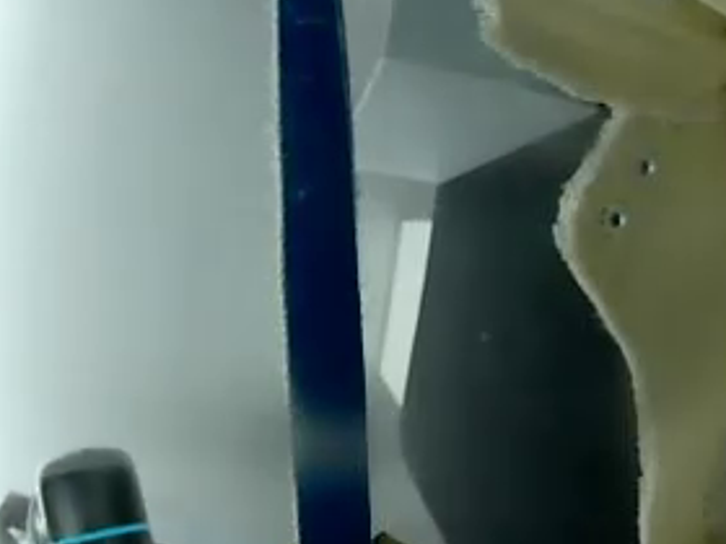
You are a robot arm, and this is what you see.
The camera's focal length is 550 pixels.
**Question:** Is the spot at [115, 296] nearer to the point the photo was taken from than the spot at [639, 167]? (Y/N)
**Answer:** N

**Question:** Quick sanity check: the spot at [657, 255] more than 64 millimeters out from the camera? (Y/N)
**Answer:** Y

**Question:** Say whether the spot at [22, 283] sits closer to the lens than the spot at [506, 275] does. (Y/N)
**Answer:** N

